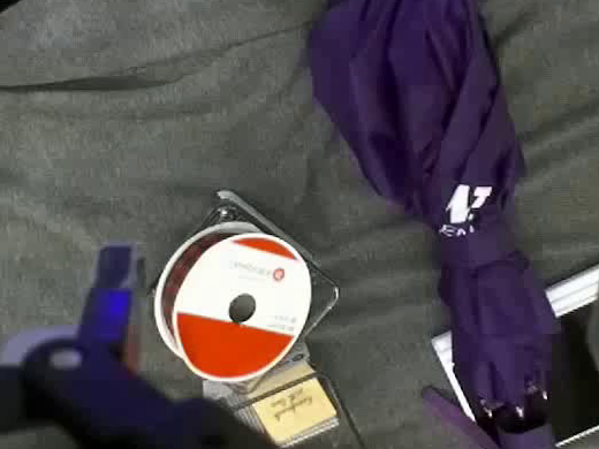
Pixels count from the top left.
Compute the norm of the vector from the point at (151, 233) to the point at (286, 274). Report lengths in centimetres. My estimate is 12.3 cm.
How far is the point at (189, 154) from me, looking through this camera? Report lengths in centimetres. The depth is 59.6 cm.
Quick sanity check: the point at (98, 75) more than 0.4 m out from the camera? yep
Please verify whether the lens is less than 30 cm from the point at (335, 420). nope
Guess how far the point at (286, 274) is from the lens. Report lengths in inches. Looks like 21.5 in.
